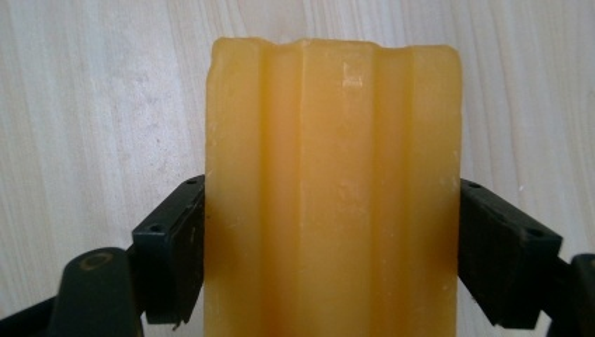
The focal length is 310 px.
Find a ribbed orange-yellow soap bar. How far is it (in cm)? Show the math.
Position in the image: (333, 113)
Endpoints: (206, 188), (458, 188)
Apparent size = 458 − 206 = 252 px
Physical size ≈ 6.6 cm
Distance = focal length × physical size / apparent size = 310 × 6.6 / 252 = 8.1 cm
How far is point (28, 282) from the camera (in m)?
0.161
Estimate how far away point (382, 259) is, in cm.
7.8
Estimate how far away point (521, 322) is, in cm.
6.9
